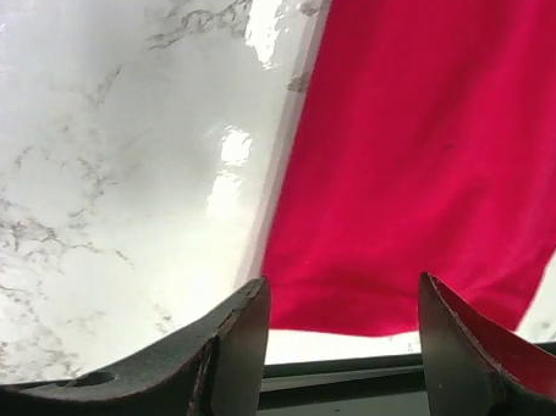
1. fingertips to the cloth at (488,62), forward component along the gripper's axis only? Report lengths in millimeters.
roughly 86 mm
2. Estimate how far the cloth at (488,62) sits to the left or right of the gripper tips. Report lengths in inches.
right: 2.2 in
